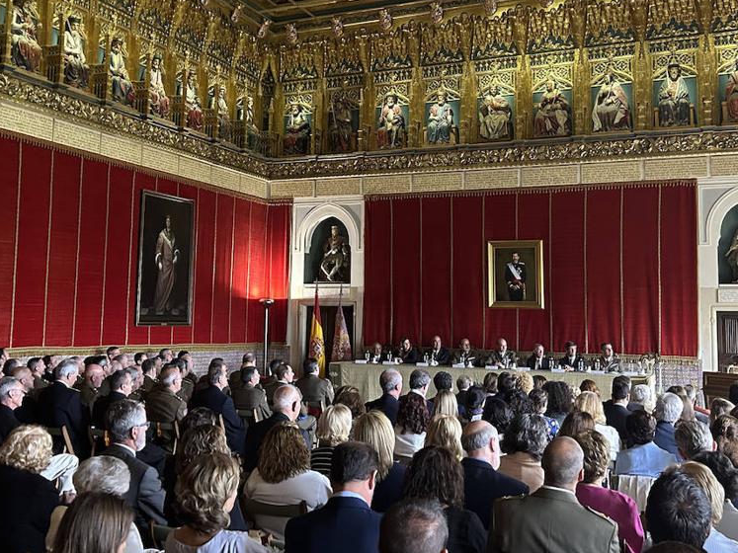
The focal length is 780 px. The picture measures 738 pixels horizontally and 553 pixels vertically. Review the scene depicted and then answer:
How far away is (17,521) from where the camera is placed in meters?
3.71

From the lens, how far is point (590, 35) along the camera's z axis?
17.9m

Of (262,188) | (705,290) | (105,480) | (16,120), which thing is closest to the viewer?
(105,480)

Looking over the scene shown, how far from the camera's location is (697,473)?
12.4 ft

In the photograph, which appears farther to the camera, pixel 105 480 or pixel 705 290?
pixel 705 290

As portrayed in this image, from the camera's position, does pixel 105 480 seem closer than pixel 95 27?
Yes

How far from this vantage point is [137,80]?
1605 cm

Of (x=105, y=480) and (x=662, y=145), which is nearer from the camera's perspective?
(x=105, y=480)

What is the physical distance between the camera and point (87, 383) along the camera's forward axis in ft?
29.1

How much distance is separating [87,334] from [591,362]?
10.3 meters

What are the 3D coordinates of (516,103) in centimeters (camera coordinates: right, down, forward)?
(349, -413, 1860)

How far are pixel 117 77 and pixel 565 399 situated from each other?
11.4 meters

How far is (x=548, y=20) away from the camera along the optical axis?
18.0 m

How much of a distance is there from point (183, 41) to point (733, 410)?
47.4ft

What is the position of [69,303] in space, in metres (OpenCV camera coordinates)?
(-5.46, 0.49, 14.02)

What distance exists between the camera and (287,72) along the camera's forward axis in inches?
818

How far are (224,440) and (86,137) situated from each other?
37.7 feet

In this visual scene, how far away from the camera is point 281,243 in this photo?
20.5 meters

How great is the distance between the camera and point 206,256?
18.0 meters

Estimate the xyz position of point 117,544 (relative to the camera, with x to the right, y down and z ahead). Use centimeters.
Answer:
(-80, 85, 249)

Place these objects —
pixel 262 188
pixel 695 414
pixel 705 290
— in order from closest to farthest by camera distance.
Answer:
pixel 695 414 → pixel 705 290 → pixel 262 188

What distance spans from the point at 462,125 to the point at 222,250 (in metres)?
6.55

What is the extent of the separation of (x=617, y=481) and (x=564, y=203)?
42.3ft
